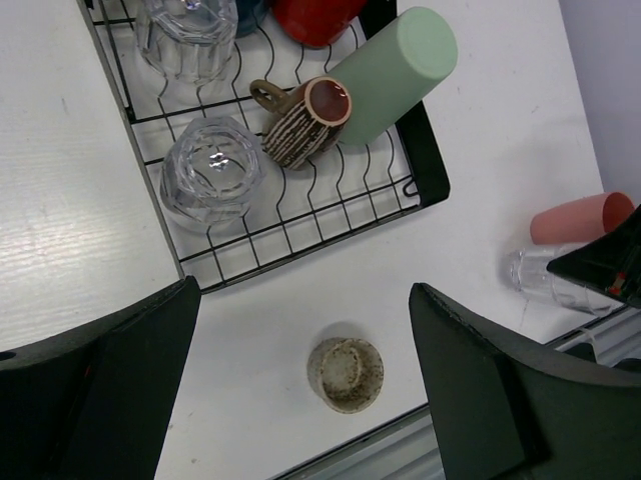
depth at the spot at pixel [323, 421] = 16in
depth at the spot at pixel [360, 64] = 13in
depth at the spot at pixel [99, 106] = 14in
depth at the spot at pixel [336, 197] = 17in
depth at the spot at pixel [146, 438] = 4in
